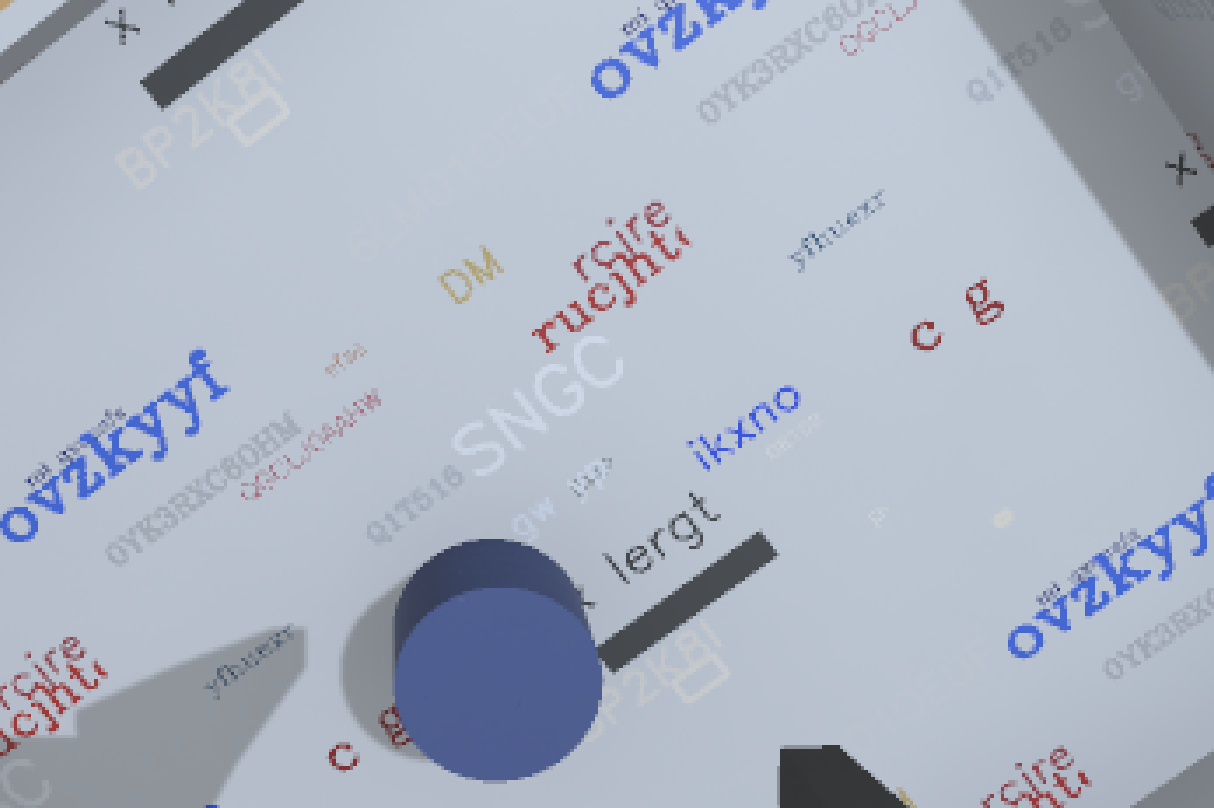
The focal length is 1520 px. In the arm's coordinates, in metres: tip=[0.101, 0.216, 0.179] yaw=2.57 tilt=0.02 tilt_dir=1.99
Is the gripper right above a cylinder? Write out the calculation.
Cylinder: pixel (495, 662)
Spot straight below the gripper: (344, 402)
Gap right in the image ~ 0.025 m
Gap up in the image ~ -0.040 m
Image right, in the arm's axes = (cos(yaw), sin(yaw)) = (cos(2.57), sin(2.57)) = (-0.841, 0.541)
Image up, in the arm's axes = (-sin(yaw), cos(yaw)) = (-0.541, -0.841)
Move = gap right * image right + gap up * image up = 0.025 * (-0.841, 0.541) + (-0.040) * (-0.541, -0.841) = (0.001, 0.047) m
Goal = tip + move = (0.101, 0.216) + (0.001, 0.047) = (0.102, 0.263) m
Length of the move = sqrt(0.001**2 + 0.047**2) = 0.047 m
Lined up (within 0.02 m)? 0.047 >= 0.02, so no
